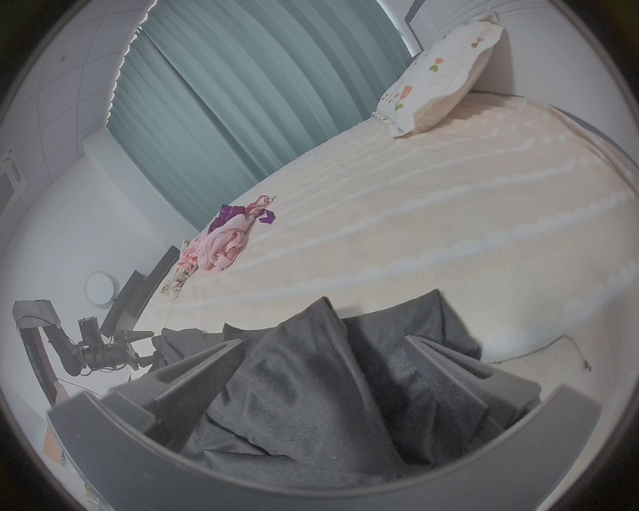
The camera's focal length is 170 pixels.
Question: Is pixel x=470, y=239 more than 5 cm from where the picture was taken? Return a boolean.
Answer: True

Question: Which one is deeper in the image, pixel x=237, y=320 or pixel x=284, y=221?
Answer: In this photo, of pixel x=284, y=221 and pixel x=237, y=320, the more distant one is pixel x=284, y=221.

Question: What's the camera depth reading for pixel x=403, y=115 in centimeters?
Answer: Pixel x=403, y=115 appears at a camera distance of 31.3 cm.

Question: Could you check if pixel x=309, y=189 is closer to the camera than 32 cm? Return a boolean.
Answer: False

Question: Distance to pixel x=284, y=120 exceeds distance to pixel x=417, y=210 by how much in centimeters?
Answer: The offset in depth of pixel x=284, y=120 relative to pixel x=417, y=210 is 97.4 cm.

